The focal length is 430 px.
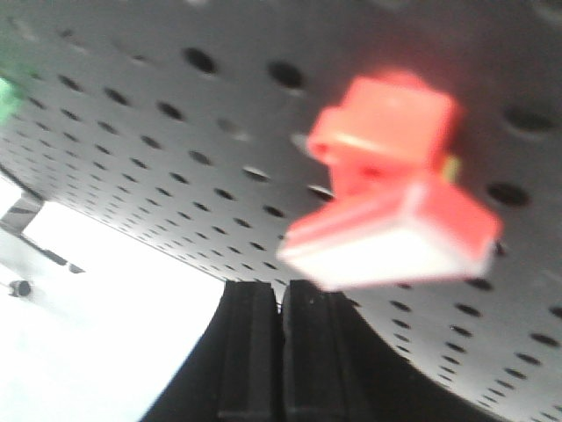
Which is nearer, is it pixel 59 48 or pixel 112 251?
pixel 59 48

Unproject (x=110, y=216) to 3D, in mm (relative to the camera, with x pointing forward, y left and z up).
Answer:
(263, 103, -11)

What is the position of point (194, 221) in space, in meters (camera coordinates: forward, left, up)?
(0.189, 0.038, -0.011)

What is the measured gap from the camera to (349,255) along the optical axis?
77mm

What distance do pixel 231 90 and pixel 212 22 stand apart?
0.053 ft

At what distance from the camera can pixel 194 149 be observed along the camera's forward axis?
12.5cm

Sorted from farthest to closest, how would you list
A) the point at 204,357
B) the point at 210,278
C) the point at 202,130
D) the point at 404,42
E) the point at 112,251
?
the point at 112,251, the point at 210,278, the point at 202,130, the point at 204,357, the point at 404,42

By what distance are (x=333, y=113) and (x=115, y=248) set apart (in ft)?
0.872

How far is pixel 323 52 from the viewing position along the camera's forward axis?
68 mm

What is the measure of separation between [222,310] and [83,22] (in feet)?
0.232

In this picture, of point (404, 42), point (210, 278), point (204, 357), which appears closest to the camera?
point (404, 42)

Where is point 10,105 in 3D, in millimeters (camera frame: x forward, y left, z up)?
(141, 87, 30)

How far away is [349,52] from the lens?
2.58 inches

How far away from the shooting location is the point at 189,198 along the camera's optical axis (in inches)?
6.50

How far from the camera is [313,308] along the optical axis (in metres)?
0.097

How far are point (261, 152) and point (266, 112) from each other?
17 mm

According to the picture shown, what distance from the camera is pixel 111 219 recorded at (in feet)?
0.883

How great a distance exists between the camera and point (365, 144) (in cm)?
6.6

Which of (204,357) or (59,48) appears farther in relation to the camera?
(59,48)

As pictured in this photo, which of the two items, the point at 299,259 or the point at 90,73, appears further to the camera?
the point at 90,73

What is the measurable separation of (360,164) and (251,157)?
4.6 centimetres

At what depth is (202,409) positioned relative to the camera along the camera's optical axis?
0.223 feet
